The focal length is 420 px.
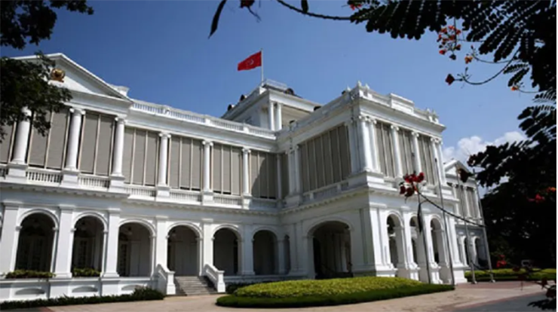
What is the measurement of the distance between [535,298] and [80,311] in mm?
16807

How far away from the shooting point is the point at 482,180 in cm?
269

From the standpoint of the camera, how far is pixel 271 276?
88.4 ft

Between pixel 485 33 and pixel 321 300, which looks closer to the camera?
pixel 485 33

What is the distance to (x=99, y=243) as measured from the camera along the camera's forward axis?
22750 mm

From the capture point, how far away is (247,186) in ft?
94.7

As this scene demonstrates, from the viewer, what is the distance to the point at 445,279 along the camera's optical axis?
26.2 meters

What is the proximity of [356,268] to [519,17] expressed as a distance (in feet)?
72.6

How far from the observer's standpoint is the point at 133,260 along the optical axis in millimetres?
25250

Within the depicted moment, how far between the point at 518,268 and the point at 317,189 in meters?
23.9

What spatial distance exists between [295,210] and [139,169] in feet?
34.0

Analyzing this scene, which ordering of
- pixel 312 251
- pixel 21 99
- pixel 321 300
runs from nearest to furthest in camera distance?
pixel 21 99
pixel 321 300
pixel 312 251

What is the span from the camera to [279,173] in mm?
30469

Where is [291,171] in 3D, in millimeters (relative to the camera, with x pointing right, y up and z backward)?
(881, -1094, -29406)

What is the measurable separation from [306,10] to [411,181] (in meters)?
2.29

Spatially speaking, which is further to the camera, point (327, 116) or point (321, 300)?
point (327, 116)

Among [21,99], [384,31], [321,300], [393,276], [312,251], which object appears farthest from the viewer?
[312,251]

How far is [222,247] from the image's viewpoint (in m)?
29.0

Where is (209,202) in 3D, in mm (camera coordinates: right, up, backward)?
(-4536, -3016, -27016)

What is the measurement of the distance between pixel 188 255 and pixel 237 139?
28.2 feet

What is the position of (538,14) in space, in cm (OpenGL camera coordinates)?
(149, 81, -238)

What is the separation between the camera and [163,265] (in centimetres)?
2394

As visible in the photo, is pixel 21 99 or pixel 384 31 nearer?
pixel 384 31
